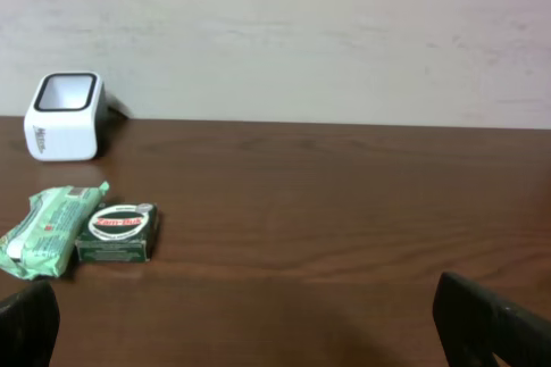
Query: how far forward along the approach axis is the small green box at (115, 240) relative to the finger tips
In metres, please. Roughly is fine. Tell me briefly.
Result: The small green box at (115, 240): 0.20 m.
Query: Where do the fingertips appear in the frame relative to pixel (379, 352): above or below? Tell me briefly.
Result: The fingertips appear above pixel (379, 352) in the frame.
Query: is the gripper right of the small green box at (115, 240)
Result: Yes.
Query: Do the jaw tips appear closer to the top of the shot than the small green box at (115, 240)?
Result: No.
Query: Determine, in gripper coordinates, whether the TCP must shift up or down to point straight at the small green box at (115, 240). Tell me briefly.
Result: You'd move down.
